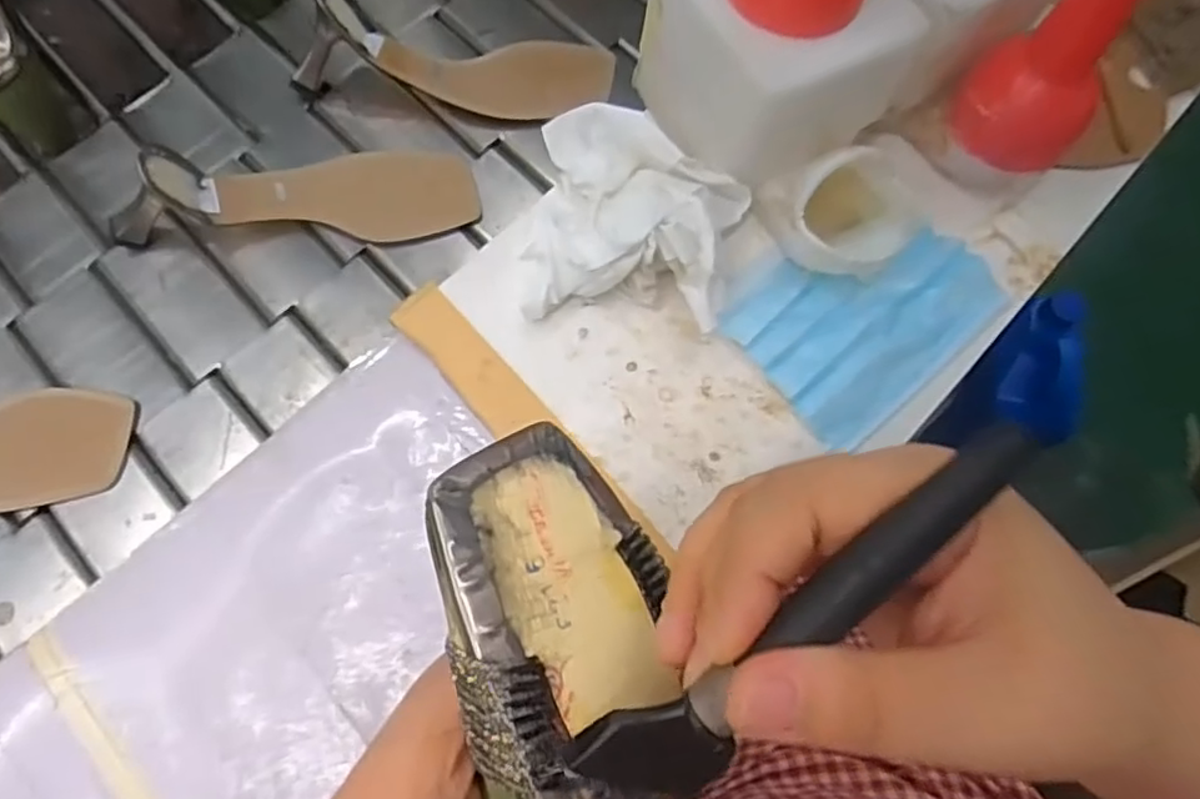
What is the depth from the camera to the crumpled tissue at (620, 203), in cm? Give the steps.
Edges: (535, 208), (749, 208)
Physical size across the view ≈ 12.6 cm
Size in pixels = 749 - 535 = 214 px
Focal length ≈ 730 px
Distance from the camera = focal length · physical size / size in pixels = 730 · 12.6 / 214 = 43.0 cm
